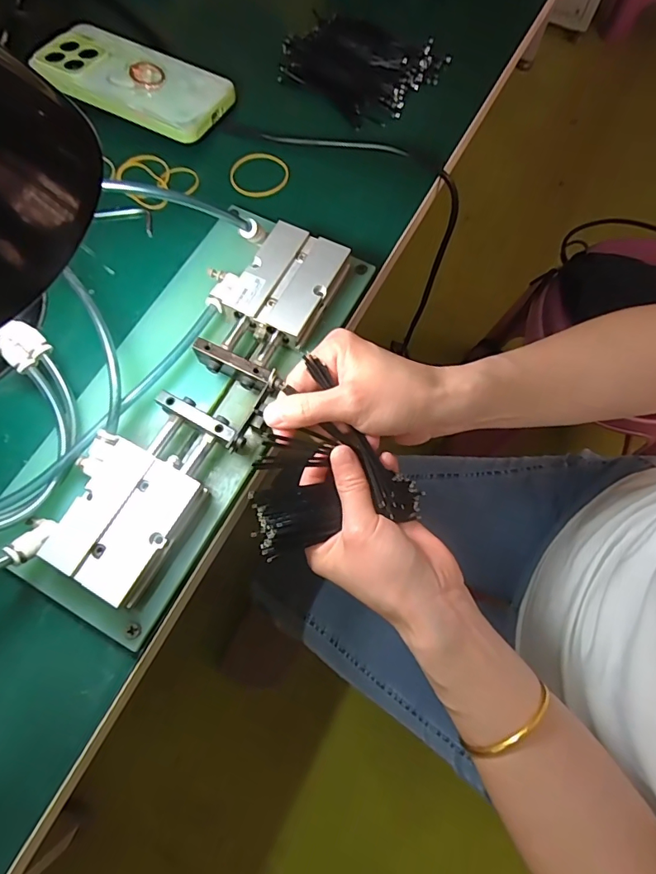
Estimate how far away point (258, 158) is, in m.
0.37
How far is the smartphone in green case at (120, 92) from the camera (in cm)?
37.9
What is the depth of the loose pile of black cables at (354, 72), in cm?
39.4
